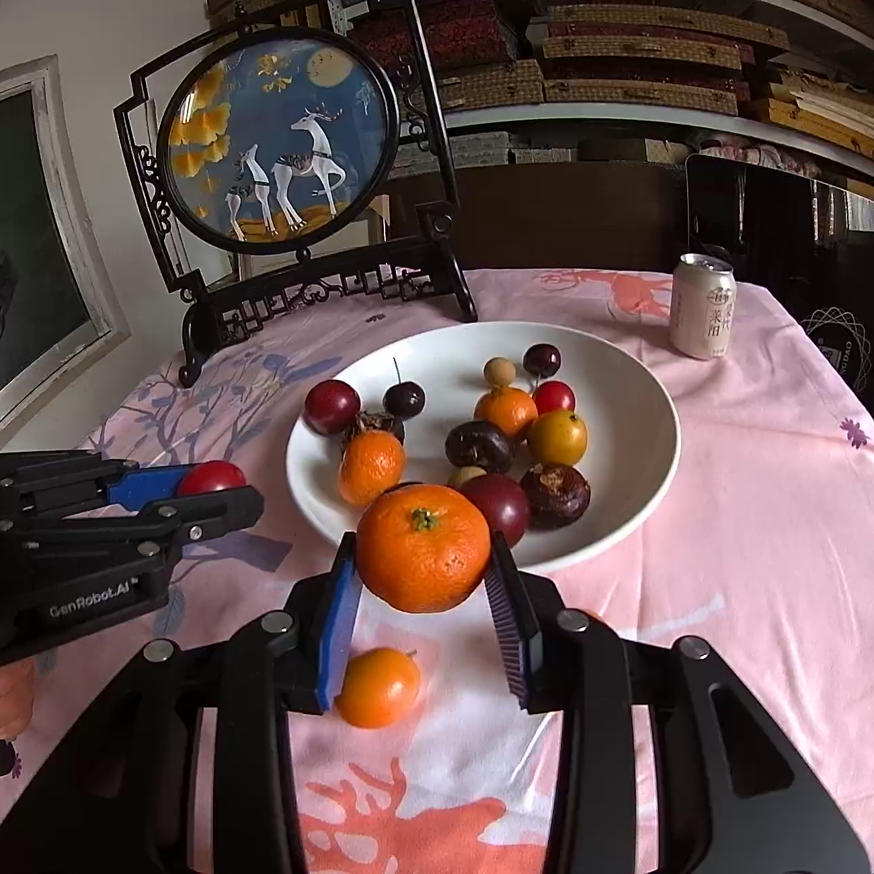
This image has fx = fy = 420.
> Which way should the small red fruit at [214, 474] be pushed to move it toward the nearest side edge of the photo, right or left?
Left
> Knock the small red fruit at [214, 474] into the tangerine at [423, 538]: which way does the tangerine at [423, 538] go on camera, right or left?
Right
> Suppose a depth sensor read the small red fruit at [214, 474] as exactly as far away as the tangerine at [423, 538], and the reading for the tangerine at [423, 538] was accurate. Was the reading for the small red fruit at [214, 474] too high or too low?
Too low
